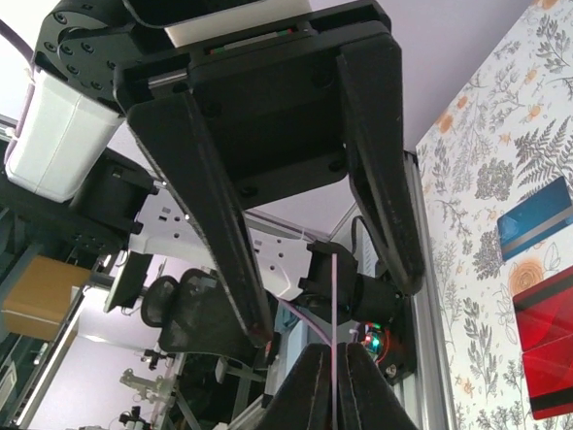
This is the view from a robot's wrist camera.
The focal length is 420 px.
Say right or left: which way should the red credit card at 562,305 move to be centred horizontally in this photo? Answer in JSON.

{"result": "left"}

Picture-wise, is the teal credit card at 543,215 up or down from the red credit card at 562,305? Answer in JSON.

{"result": "up"}

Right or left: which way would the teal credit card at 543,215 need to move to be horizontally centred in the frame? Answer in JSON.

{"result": "left"}

